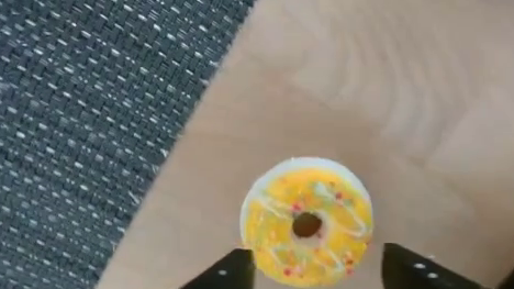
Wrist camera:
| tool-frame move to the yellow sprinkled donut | left: 0 centimetres, up: 0 centimetres, forward: 2 centimetres |
